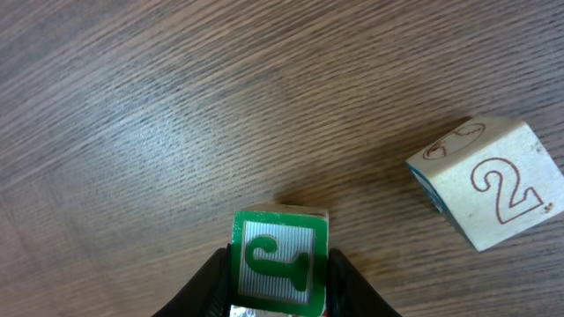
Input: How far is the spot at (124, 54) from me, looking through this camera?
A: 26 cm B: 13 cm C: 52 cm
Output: B
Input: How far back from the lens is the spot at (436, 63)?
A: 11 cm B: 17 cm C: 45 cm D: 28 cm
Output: A
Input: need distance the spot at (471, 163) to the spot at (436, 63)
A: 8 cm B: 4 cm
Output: B
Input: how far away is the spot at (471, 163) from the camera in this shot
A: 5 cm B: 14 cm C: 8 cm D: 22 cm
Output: C
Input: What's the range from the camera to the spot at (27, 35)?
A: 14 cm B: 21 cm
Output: A
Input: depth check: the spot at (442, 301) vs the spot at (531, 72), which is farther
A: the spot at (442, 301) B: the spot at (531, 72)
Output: A
